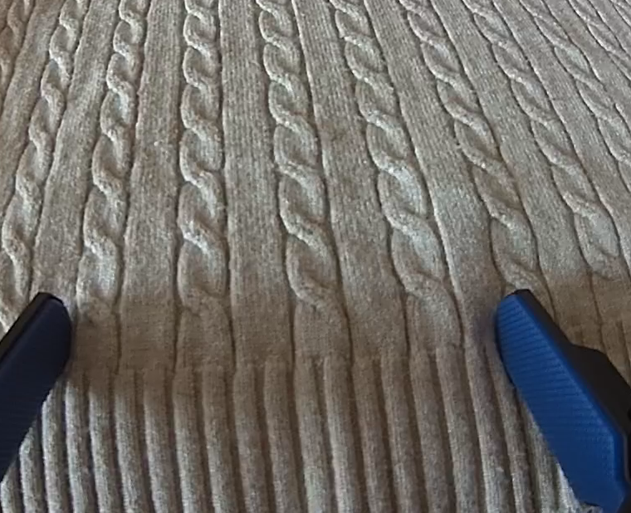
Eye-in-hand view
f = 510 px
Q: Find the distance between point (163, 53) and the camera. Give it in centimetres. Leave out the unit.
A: 15.6
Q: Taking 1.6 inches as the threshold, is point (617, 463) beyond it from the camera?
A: Yes
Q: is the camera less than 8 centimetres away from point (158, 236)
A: No
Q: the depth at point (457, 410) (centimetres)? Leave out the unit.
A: 10.9
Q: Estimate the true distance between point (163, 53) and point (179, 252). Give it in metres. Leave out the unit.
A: 0.076
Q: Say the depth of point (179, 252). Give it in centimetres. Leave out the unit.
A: 12.4
